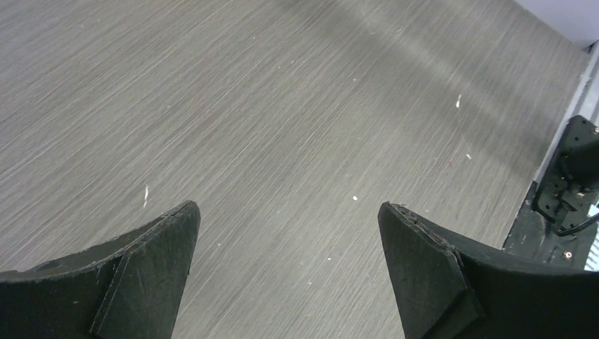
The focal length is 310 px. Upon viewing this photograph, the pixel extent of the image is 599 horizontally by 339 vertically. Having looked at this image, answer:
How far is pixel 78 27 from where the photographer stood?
38.2 cm

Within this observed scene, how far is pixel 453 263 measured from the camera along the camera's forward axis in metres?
0.082

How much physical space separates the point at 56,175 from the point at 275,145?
0.240m

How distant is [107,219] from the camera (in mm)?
318

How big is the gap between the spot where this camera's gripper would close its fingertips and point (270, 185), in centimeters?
21.5

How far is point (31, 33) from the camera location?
1.209ft

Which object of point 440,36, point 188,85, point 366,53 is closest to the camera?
point 188,85

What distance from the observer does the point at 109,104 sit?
1.175 feet

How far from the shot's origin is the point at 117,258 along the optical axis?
8.0cm

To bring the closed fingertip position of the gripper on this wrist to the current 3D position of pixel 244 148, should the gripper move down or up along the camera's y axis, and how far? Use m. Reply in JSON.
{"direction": "up", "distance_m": 0.044}

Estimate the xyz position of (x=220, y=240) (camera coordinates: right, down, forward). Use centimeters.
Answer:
(-8.7, 7.7, 33.2)

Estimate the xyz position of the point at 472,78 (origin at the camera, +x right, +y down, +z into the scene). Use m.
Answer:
(0.275, -0.145, 0.480)

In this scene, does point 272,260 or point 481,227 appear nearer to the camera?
point 272,260

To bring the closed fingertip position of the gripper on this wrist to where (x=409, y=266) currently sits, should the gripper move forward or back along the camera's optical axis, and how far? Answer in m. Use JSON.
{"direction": "back", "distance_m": 0.038}

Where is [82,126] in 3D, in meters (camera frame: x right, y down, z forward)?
(-0.247, -0.049, 0.344)

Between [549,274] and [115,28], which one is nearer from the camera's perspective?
[549,274]

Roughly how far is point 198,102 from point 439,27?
0.408 m

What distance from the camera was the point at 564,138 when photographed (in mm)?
463

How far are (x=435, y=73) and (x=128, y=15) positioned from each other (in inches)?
17.52

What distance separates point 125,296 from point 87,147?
323 millimetres

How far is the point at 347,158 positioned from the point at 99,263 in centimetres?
33.9

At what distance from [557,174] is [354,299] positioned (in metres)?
0.355

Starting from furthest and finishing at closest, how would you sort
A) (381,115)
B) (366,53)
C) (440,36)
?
(440,36) > (366,53) > (381,115)

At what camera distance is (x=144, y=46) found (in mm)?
391

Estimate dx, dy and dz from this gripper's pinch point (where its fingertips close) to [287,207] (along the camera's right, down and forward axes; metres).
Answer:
(-0.011, 0.026, 0.209)

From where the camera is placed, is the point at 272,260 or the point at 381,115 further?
the point at 381,115

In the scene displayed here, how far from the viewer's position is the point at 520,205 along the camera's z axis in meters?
0.419
